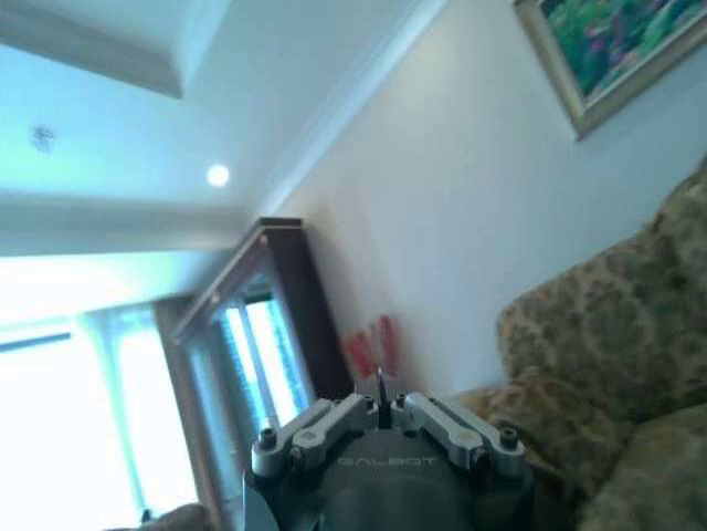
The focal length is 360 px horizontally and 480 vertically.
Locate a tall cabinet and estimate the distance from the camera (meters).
266,364, 2.7 meters
